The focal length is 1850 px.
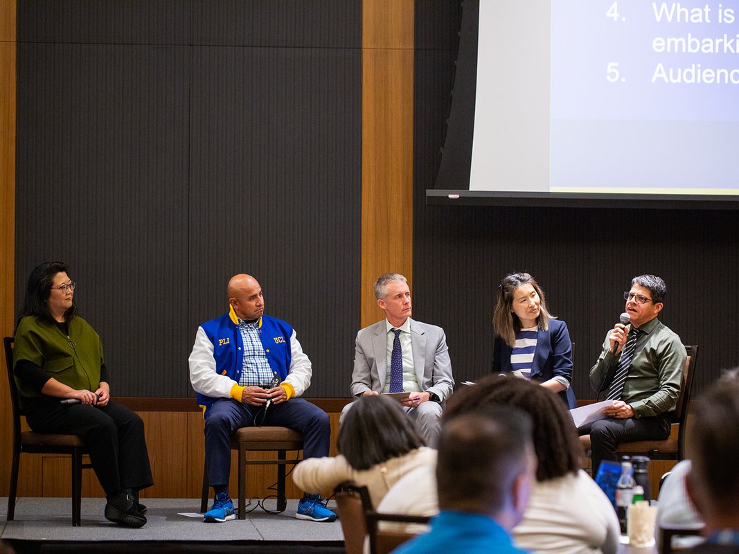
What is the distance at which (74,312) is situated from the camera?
9151 mm

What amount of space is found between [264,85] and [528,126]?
1.64m

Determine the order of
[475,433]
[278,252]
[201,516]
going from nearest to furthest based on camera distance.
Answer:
[475,433]
[201,516]
[278,252]

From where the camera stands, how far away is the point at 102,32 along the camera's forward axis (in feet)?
35.4

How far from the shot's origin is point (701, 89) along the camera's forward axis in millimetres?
10391

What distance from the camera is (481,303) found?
432 inches

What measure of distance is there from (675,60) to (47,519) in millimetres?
4295

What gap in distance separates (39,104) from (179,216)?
3.40 feet

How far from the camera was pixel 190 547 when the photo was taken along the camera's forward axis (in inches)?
273

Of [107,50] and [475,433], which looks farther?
[107,50]

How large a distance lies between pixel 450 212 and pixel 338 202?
2.19 feet

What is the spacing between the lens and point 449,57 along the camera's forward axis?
10.9 meters

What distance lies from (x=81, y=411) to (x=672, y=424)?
2877 mm

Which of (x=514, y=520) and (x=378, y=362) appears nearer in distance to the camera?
(x=514, y=520)

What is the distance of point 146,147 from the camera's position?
1082cm

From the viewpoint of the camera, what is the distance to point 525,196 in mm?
10239

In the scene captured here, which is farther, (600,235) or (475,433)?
(600,235)

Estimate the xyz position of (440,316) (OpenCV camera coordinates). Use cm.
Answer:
(42, 24, 1095)

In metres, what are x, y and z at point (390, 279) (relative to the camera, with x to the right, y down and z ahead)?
(0.11, 0.01, 9.74)

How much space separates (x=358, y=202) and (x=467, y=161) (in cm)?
91

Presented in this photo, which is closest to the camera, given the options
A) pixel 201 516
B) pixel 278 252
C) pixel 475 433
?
pixel 475 433

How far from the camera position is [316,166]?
1093 centimetres

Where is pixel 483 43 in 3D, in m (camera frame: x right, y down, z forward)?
(0.64, -1.30, 10.36)
